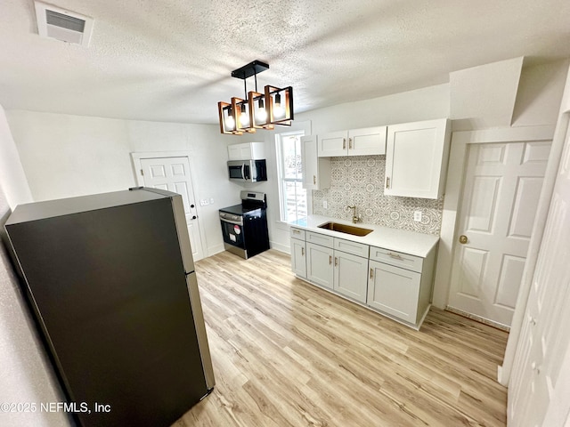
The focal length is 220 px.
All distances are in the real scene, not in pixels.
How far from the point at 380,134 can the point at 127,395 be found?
3.11 m

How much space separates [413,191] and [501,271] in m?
1.19

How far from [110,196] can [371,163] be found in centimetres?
277

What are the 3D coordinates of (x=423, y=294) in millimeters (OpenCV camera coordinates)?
(1506, 886, 2371)

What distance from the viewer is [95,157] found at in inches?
121

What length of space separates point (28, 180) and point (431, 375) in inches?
187

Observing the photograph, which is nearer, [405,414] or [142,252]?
[142,252]

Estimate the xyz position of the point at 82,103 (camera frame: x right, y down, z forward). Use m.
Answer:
(-2.16, -1.18, 2.33)

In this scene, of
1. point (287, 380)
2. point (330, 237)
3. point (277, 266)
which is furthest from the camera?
point (277, 266)

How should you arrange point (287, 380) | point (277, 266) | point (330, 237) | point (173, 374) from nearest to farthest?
point (173, 374), point (287, 380), point (330, 237), point (277, 266)

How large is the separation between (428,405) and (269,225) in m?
3.45

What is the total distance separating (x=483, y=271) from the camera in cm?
235

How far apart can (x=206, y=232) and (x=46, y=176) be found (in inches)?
92.4

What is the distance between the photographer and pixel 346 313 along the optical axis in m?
2.64

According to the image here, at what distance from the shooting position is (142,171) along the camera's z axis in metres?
3.47

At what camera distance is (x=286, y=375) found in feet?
6.35

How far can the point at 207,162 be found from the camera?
4.27 metres

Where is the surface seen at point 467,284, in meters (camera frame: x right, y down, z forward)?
(2.05, 0.80, 2.45)

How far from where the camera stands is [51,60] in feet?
4.41

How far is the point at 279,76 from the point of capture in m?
1.91

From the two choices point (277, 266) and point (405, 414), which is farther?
point (277, 266)

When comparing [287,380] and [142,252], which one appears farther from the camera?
[287,380]

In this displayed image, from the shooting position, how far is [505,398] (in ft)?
5.45
